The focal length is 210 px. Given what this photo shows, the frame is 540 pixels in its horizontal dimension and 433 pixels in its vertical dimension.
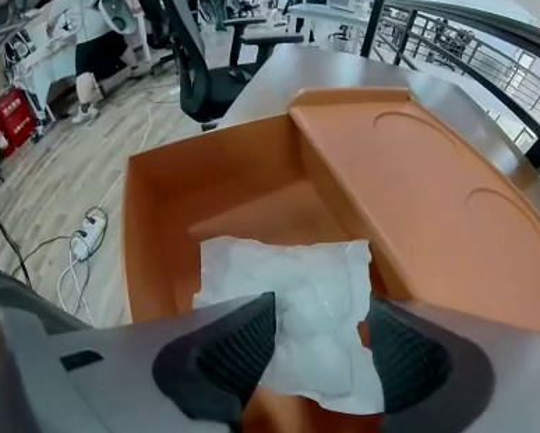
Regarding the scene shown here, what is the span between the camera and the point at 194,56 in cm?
72.6

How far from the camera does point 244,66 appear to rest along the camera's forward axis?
105.6cm

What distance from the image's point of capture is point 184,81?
0.864 meters

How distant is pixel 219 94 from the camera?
898mm

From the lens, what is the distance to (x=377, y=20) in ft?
2.120

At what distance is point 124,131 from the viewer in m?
1.654

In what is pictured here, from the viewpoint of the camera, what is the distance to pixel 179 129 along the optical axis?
167.1 centimetres

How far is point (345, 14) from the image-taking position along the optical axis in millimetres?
1463

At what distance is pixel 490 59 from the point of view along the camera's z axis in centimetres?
315.7

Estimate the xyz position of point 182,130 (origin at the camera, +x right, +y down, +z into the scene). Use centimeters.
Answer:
(-74.8, -68.6, 165.8)
